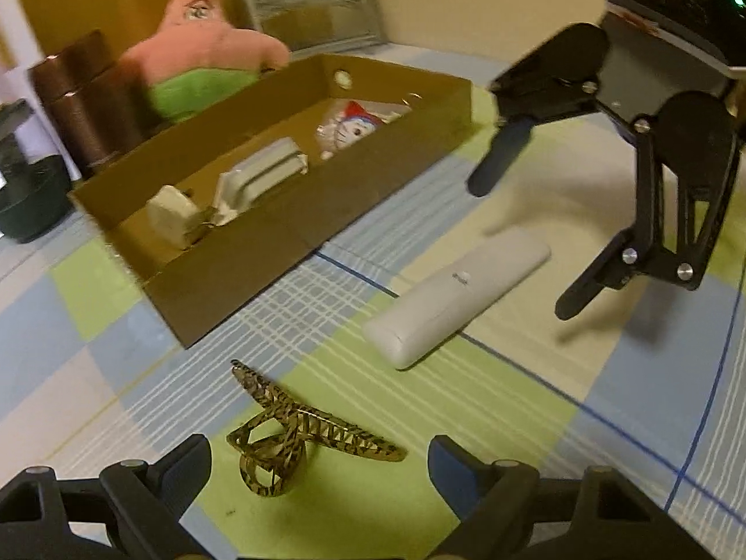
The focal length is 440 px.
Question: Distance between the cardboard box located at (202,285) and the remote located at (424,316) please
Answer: 13.6 cm

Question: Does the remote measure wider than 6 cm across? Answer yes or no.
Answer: no

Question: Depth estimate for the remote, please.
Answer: 24.2 cm

